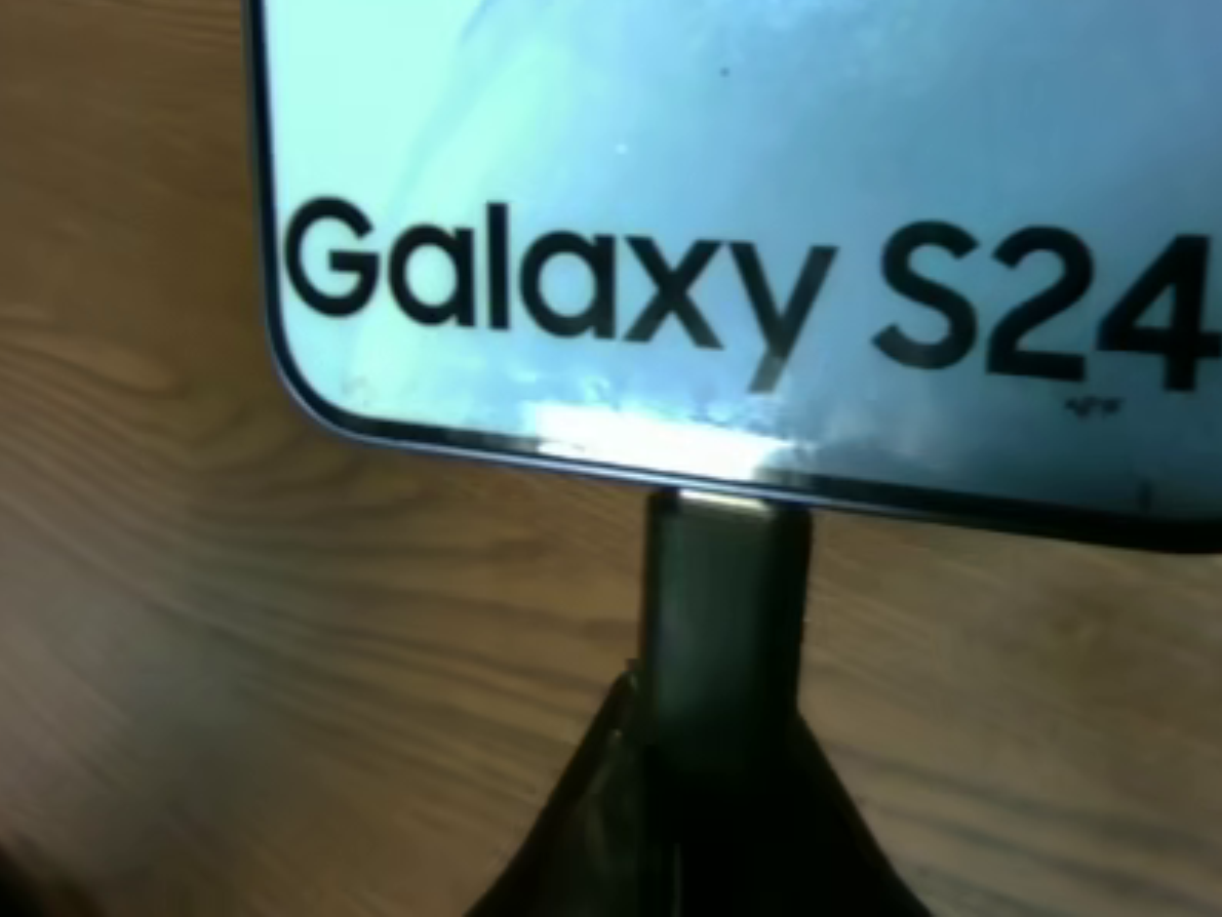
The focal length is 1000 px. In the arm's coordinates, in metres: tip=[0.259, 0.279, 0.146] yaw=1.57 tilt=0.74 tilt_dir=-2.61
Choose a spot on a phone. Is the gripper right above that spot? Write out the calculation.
Phone: at (838, 133)
Spot straight below the gripper: (1008, 624)
Gap right in the image ≈ 0.025 m, ignoring height (the point only appears left of the landing spot because of the viewpoint)
Gap up in the image ≈ 0.042 m
Image right, in the arm's axes = (cos(yaw), sin(yaw)) = (cos(1.57), sin(1.57)) = (0.001, 1.000)
Image up, in the arm's axes = (-sin(yaw), cos(yaw)) = (-1.000, 0.001)
Move = gap right × image right + gap up × image up = 0.025 × (0.001, 1.000) + 0.042 × (-1.000, 0.001) = (-0.042, 0.025) m
New position = tip + move = (0.259, 0.279) + (-0.042, 0.025) = (0.217, 0.304) m
Distance to move = √((-0.042)² + 0.025²) = 0.049 m
Lined up (within 0.02 m)? 0.049 ≥ 0.02, so no
